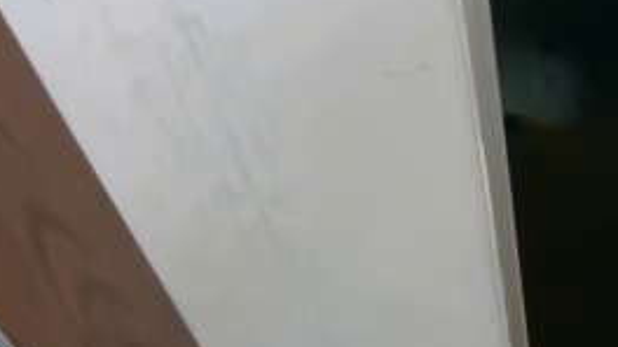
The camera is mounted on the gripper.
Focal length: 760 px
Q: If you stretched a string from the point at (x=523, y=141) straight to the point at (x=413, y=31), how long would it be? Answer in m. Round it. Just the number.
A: 0.17
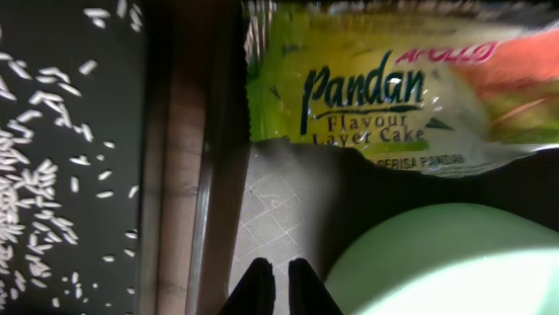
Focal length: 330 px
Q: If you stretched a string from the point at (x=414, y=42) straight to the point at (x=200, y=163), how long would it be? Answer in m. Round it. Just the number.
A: 0.08
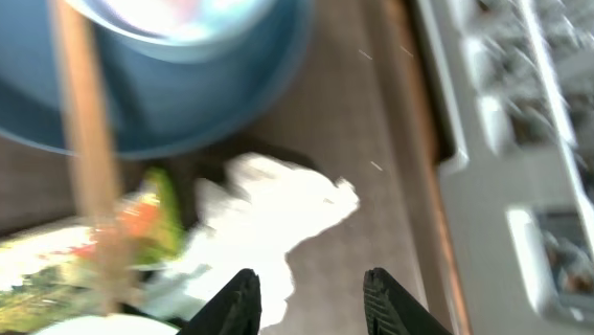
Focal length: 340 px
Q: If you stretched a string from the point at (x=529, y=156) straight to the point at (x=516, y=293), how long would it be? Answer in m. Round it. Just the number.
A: 0.08
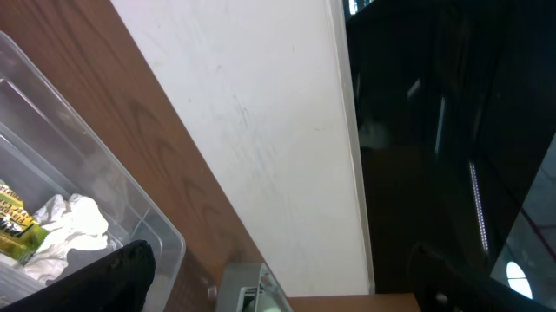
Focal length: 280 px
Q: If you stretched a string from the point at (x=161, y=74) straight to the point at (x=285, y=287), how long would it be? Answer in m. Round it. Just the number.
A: 0.98
